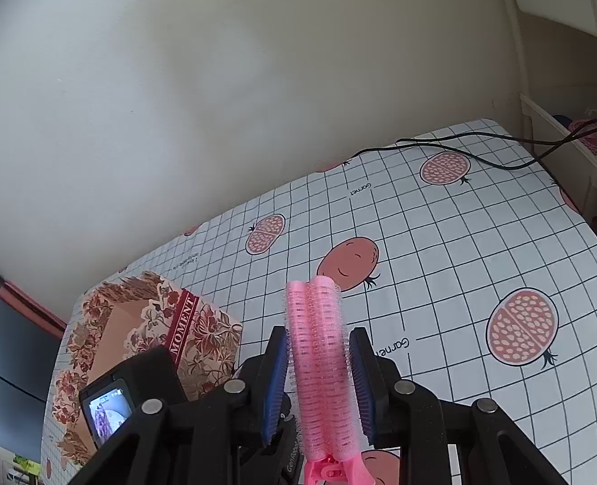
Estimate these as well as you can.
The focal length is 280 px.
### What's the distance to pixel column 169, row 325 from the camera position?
22.2 cm

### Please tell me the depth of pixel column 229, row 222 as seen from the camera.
46.5 cm

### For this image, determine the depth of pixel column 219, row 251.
42.5 cm

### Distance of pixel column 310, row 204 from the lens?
38.4 cm

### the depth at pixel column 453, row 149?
30.6 cm

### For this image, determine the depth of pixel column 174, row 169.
48.8 cm

